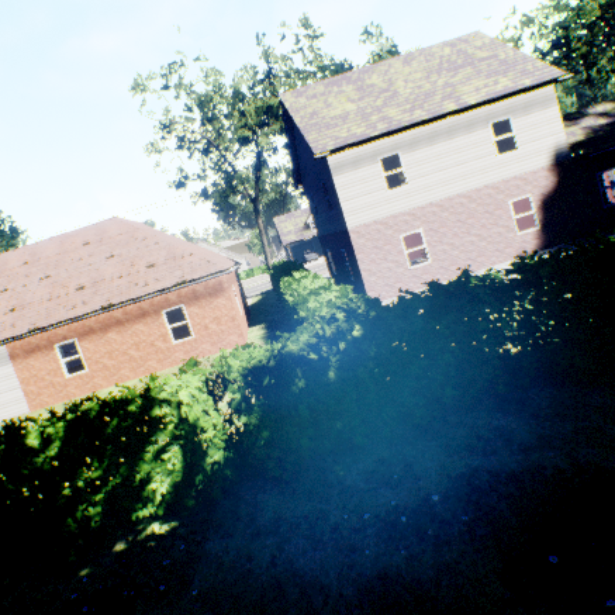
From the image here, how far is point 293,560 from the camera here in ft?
18.9

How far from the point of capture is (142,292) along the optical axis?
63.0 ft

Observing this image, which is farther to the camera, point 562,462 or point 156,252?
point 156,252

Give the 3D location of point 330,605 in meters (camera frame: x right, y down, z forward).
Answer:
(0.22, 3.16, 4.94)

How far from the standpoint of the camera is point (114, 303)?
62.4 ft

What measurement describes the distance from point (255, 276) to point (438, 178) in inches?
1479

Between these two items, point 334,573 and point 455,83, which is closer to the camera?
point 334,573

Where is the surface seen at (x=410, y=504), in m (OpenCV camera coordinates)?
(1.34, 2.61, 6.22)

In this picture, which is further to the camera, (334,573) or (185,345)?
(185,345)

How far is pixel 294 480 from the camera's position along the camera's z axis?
760 cm

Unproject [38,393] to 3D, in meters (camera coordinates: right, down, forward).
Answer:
(-12.07, 3.84, 19.35)

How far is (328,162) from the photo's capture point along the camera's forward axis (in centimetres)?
1947

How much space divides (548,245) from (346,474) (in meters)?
17.8

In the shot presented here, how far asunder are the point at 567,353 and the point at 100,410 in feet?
24.7

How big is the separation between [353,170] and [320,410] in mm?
14461

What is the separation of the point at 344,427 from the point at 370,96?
61.7ft

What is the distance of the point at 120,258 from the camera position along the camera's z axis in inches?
831

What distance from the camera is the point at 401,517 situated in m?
5.95

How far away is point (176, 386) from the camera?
23.2 feet

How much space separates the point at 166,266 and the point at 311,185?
1014 cm

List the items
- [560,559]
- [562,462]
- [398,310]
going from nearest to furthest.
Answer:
1. [560,559]
2. [562,462]
3. [398,310]

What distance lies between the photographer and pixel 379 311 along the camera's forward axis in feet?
25.9

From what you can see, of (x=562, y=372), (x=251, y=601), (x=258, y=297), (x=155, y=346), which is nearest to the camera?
(x=251, y=601)
